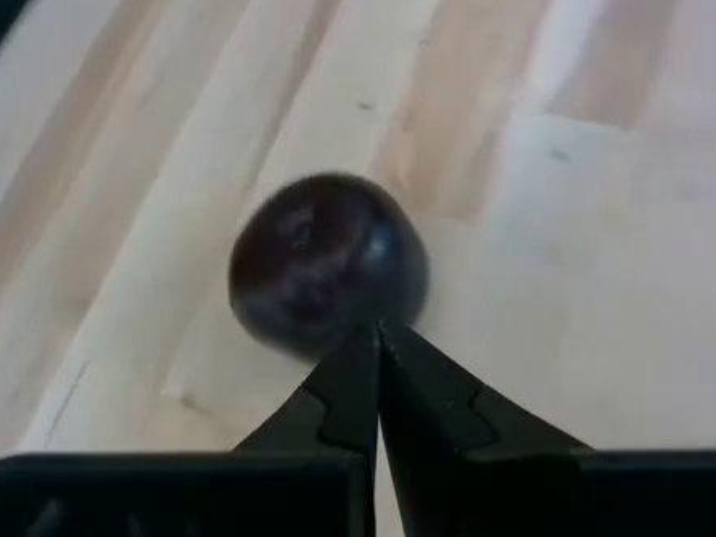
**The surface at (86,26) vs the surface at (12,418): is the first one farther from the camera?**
Yes

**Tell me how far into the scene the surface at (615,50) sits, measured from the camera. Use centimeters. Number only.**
19.3

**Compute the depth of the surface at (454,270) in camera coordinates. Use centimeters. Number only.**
17.8

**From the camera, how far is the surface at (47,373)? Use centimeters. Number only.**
19.9

